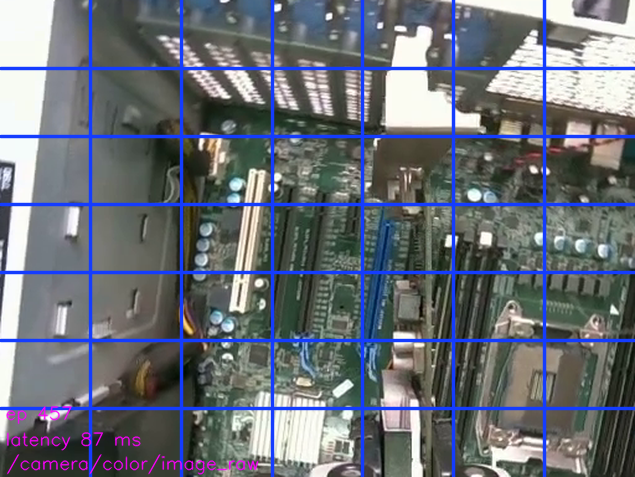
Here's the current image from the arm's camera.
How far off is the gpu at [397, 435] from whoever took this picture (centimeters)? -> 13.2 centimetres
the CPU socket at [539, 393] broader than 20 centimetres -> nope
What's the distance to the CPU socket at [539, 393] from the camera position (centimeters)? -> 31.5 centimetres
